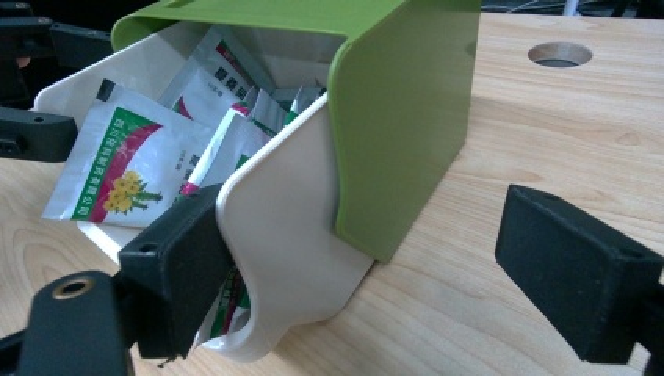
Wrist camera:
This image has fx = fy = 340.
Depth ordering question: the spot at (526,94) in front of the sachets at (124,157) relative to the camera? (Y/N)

N.

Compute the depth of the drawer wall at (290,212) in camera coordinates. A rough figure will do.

Approximately 94mm.

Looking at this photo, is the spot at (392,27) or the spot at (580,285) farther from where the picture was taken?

The spot at (392,27) is the more distant one.

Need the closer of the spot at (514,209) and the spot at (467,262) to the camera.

That's the spot at (514,209).

